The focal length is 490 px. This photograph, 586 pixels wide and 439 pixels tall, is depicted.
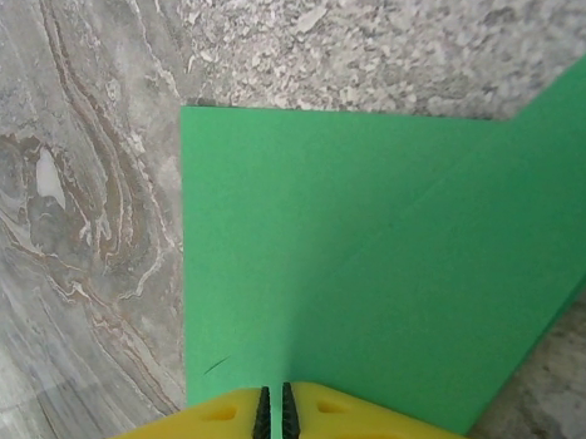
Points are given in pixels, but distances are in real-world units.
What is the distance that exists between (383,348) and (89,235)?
101mm

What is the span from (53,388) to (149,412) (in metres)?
0.077

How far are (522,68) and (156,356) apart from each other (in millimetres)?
111

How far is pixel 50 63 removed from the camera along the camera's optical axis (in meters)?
0.140

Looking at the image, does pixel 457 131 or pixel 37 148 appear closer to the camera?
pixel 457 131

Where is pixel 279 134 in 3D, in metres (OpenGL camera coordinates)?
(-0.002, 0.015, -0.085)

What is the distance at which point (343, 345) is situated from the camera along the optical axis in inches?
3.28

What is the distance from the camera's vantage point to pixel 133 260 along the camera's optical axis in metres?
0.129

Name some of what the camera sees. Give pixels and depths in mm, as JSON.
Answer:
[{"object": "plane", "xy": [372, 260], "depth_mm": 76}]

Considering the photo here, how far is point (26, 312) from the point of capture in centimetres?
19.7

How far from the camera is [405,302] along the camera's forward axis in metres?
0.074

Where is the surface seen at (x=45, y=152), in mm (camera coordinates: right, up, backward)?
(-79, 22, -154)

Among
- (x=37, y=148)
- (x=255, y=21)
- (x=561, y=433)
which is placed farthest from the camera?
(x=37, y=148)

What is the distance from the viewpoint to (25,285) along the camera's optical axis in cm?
19.0

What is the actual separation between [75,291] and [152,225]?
0.191 feet

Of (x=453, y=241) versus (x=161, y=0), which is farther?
(x=161, y=0)

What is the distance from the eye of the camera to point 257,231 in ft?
0.303

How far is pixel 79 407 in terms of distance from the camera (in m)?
0.176
